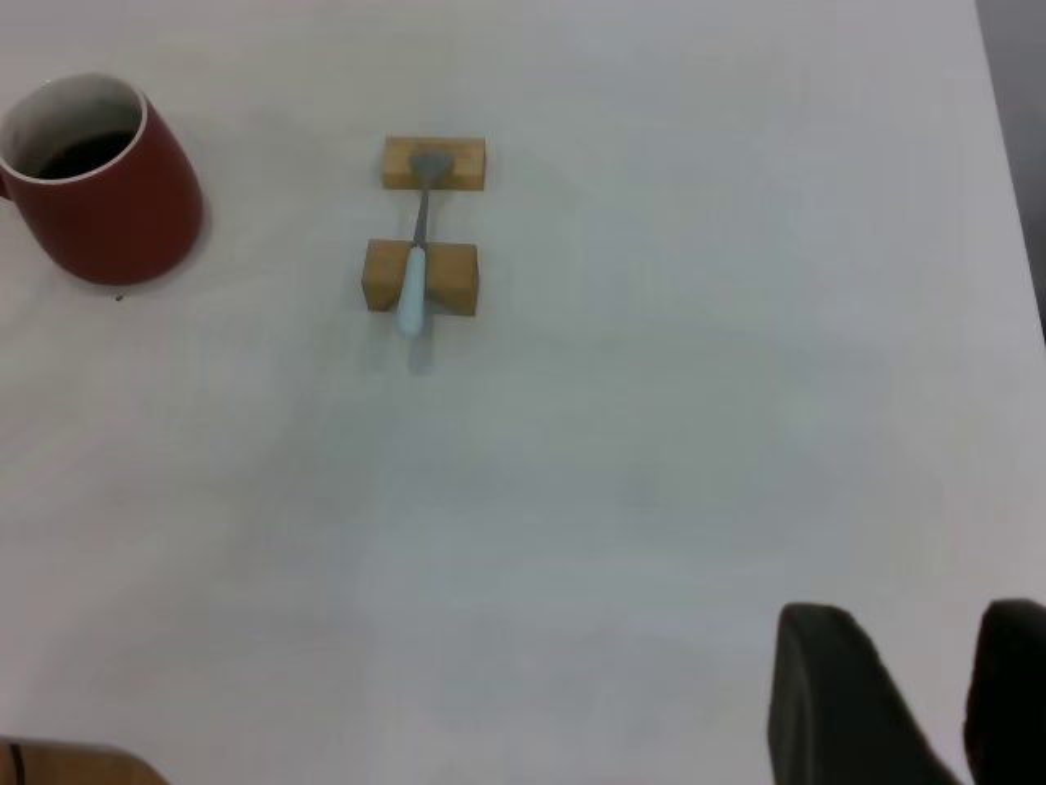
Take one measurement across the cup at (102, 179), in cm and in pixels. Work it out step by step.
Real size: about 9.1 cm
Edges: (31, 231), (171, 129)
Size in pixels = sqrt((171 - 31)^2 + (231 - 129)^2) = 173 px
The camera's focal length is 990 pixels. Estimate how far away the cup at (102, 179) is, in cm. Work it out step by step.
Depth = focal length * real size / size in pixels = 990 * 9.1 / 173 = 52.1 cm
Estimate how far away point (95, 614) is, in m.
0.47
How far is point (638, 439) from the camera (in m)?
0.52
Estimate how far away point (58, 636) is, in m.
0.47
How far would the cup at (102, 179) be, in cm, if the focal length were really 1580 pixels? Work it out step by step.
Depth = focal length * real size / size in pixels = 1580 * 9.1 / 173 = 83.1 cm
